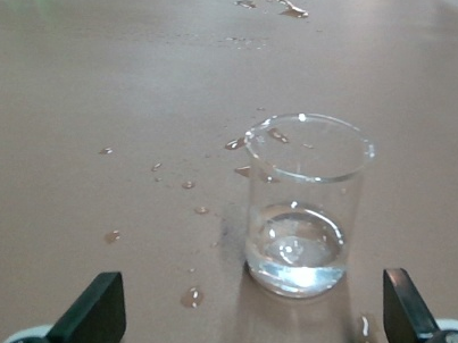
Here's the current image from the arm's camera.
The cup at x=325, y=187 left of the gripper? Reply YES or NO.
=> NO
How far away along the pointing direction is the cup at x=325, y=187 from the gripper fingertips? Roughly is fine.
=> Roughly 3 centimetres
